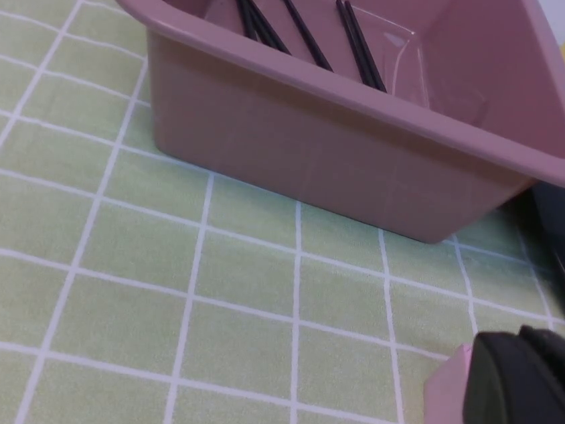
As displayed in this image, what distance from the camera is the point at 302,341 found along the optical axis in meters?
0.262

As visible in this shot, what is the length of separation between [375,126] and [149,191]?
0.363 feet

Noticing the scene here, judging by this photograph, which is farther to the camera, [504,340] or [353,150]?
[353,150]

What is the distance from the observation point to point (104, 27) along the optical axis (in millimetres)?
365

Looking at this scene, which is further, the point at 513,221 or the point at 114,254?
the point at 513,221

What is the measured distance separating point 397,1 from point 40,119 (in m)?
0.317

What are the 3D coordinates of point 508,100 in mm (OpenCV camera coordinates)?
(131, -65, 355)

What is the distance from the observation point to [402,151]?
272 millimetres

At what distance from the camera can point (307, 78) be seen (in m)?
0.236

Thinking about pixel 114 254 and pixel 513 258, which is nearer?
pixel 114 254

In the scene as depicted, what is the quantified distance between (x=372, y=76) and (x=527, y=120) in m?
0.134

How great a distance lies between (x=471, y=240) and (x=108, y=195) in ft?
0.677

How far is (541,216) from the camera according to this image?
0.346m

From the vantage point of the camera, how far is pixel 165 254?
267 mm

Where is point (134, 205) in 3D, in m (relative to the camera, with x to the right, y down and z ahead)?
(-0.068, -0.003, 0.279)

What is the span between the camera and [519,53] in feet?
1.197

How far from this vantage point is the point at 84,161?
0.287m

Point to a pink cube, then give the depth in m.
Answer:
(443, 405), 0.249 m
